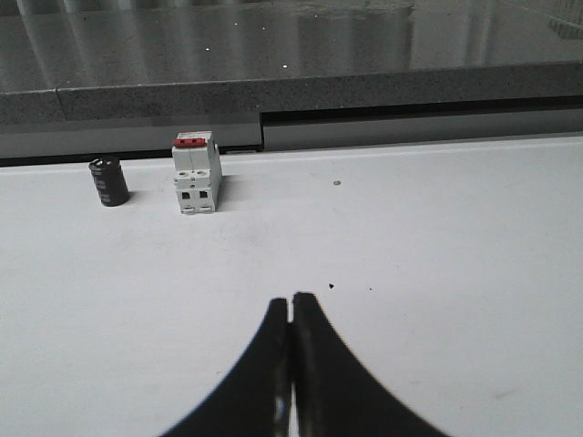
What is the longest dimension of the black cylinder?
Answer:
5.2 centimetres.
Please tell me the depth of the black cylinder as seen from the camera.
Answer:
45.9 centimetres.
